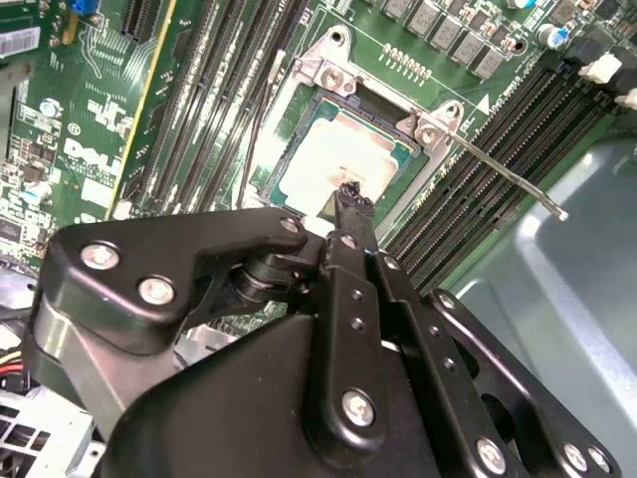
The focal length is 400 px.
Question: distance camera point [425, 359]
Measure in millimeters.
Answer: Seen from the camera, point [425, 359] lies at a depth of 84 millimeters.

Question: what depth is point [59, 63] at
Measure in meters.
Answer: The camera is separated from point [59, 63] by 0.156 meters.

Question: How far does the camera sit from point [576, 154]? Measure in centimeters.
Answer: The camera sees point [576, 154] at a depth of 17.3 centimeters.

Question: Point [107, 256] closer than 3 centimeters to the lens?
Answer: no

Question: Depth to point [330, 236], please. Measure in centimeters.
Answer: From the viewpoint of this photo, point [330, 236] is 12.3 centimeters away.

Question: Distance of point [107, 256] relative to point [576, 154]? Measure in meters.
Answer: The distance of point [576, 154] from point [107, 256] is about 0.188 meters.

